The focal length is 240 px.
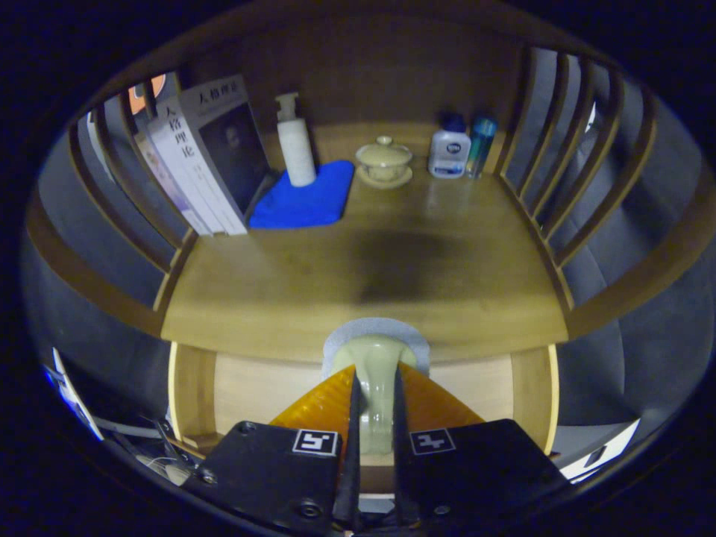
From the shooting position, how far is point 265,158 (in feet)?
1.190

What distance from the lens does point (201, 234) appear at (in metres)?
0.334

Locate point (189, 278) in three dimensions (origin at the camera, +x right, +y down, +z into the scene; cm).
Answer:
(-25.5, 1.6, 29.5)

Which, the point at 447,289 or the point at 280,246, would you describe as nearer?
the point at 447,289

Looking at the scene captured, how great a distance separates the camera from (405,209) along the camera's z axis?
1.084 feet

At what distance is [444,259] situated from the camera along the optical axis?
274 mm

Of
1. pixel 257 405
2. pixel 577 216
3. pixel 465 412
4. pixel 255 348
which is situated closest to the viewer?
pixel 465 412

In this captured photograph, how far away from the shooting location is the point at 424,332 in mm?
226

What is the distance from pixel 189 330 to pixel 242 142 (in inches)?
12.24

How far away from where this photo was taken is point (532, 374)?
0.225m

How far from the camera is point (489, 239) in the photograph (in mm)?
286

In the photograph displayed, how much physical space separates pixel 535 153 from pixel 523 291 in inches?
8.97

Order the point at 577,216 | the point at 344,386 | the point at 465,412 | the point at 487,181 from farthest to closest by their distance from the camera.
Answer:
the point at 577,216 → the point at 487,181 → the point at 344,386 → the point at 465,412

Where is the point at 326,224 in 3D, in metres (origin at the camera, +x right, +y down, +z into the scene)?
(-0.044, -0.069, 0.321)

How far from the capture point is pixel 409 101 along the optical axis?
0.265 metres

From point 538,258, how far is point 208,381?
0.552 meters

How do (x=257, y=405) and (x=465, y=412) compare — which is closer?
(x=465, y=412)

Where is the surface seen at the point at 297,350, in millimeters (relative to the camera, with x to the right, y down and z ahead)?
(-63, 96, 227)

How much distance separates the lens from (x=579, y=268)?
21.10 inches

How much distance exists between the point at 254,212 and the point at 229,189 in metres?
0.062

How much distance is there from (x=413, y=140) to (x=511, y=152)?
6.75 inches

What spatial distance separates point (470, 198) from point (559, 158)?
0.171m

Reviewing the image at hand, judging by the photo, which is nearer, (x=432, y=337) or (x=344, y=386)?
(x=344, y=386)
